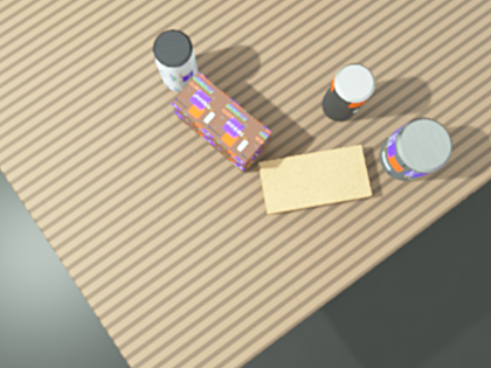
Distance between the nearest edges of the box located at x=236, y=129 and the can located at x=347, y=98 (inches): 3.8
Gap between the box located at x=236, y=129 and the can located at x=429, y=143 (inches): 6.5
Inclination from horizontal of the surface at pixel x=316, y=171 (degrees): 0
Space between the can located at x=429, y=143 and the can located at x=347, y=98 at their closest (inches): 2.3
